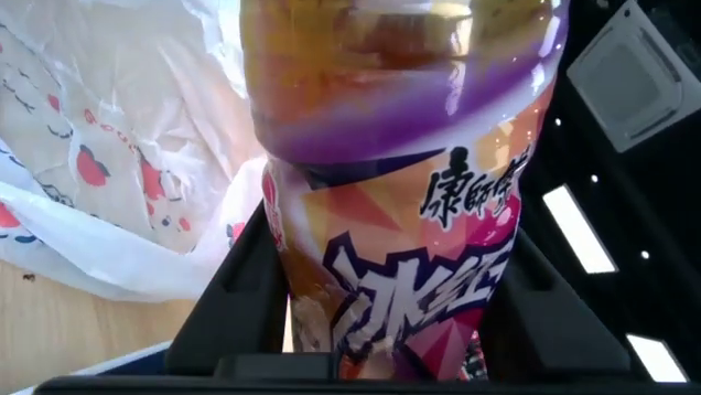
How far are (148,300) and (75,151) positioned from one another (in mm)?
131

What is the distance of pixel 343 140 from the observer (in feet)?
0.204

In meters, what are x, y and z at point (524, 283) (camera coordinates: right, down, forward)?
(0.041, 0.020, 0.085)

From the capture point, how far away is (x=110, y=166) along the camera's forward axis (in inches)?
11.60

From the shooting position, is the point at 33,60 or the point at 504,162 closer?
the point at 504,162

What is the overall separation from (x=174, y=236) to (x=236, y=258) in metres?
0.291

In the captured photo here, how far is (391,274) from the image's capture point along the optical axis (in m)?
0.072

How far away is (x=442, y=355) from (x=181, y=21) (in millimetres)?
392

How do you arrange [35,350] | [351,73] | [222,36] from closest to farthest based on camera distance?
[351,73], [35,350], [222,36]

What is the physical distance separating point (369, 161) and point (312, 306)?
0.130 ft

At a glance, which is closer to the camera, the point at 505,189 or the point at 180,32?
the point at 505,189

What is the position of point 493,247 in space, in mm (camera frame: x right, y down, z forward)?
(30, 11, 76)

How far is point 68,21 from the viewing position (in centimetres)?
30.8

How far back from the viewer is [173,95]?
40.0 centimetres

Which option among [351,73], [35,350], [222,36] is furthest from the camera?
[222,36]

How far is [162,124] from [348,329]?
0.398 metres

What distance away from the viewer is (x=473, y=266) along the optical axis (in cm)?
7.5

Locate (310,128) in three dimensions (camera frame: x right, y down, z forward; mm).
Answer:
(-7, -12, 63)

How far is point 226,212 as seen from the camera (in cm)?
34.6

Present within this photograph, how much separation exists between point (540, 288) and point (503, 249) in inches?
0.62

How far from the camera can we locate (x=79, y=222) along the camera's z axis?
0.177 meters

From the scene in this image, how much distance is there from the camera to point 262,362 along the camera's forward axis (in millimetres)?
62

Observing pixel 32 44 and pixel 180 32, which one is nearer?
pixel 32 44
